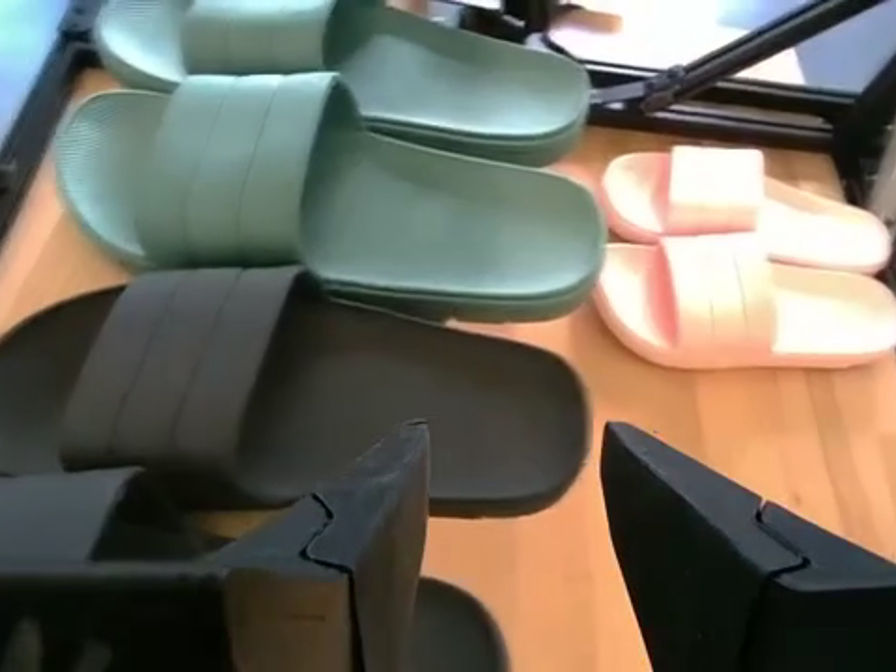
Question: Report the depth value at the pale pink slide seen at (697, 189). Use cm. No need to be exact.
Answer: Approx. 49 cm.

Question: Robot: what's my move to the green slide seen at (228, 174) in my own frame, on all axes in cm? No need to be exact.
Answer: Left: 10 cm; up: 4 cm; forward: 15 cm.

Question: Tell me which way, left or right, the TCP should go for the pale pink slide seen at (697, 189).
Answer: Right.

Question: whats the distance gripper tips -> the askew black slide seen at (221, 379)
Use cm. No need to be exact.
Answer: Approx. 13 cm.

